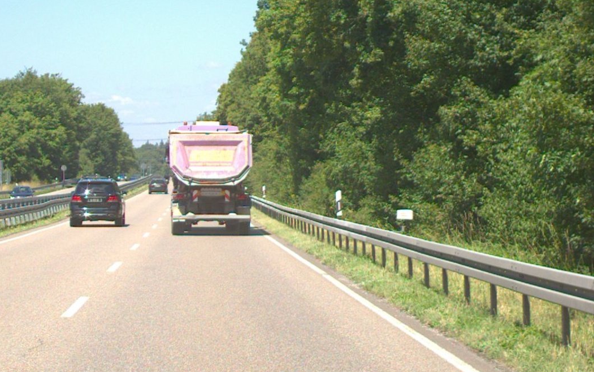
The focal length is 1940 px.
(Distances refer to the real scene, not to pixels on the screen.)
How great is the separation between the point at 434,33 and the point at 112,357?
28948 mm

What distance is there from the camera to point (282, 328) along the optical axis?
66.5 feet

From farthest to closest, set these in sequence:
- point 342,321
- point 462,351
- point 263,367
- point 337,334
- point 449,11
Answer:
point 449,11 → point 342,321 → point 337,334 → point 462,351 → point 263,367

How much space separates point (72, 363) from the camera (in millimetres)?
16067

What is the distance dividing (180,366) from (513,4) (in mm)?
22020

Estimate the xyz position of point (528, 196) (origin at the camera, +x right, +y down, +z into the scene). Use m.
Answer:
(3.91, 0.17, 32.99)

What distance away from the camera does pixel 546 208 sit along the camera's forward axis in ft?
96.6

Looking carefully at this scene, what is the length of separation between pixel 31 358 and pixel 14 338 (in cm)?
218

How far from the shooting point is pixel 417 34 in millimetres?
45763

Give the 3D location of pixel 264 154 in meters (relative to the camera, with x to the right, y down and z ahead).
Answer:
(-0.96, -0.94, 57.87)

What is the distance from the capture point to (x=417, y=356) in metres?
17.5

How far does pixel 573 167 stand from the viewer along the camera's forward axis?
86.8 feet

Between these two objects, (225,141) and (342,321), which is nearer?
(342,321)

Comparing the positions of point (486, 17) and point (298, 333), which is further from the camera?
point (486, 17)

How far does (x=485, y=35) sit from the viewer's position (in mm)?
36670

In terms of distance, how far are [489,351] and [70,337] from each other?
4120 mm

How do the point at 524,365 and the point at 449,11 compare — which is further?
the point at 449,11

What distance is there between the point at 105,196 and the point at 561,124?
48.6m

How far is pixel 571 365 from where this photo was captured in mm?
15236

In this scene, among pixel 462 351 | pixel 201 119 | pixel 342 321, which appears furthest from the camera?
pixel 201 119

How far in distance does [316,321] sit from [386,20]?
83.2 feet

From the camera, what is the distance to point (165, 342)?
60.3 feet

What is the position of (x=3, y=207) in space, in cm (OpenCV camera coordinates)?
(-965, 70, 6335)
